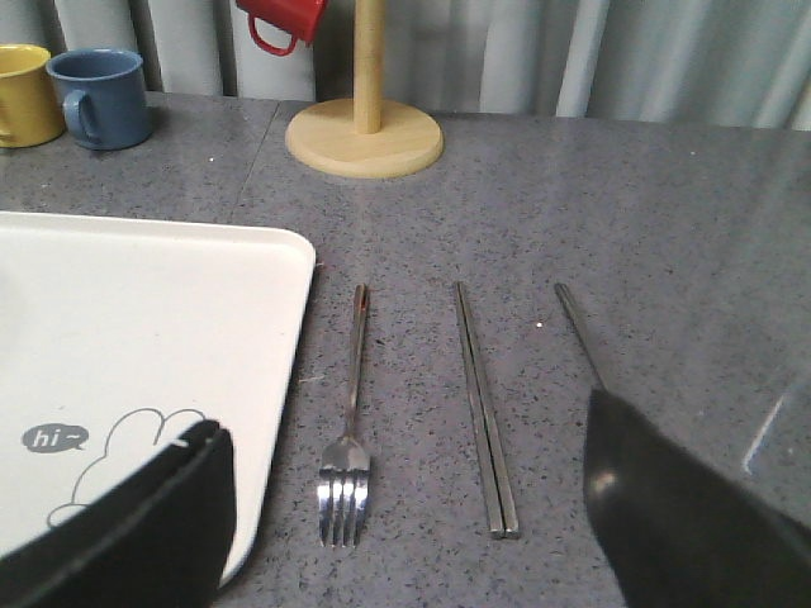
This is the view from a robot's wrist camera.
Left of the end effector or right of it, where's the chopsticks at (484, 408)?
Right.

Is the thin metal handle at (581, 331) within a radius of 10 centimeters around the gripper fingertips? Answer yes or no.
No.

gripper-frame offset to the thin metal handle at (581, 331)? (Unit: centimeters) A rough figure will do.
Right by 11 centimeters / down by 10 centimeters / forward by 27 centimeters.

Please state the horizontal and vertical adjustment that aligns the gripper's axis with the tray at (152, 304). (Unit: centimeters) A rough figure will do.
Left by 16 centimeters / down by 8 centimeters.

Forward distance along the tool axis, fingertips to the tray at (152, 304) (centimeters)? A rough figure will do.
27 centimeters.

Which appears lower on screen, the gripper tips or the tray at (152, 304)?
The gripper tips.

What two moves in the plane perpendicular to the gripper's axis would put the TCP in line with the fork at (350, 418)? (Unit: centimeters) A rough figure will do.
Left by 3 centimeters / down by 11 centimeters.

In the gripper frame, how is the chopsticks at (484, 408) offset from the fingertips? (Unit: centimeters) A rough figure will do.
Right by 4 centimeters / down by 11 centimeters / forward by 21 centimeters.

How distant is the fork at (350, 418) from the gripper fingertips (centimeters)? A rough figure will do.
23 centimeters.

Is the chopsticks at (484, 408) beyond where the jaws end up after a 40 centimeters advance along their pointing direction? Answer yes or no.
No.

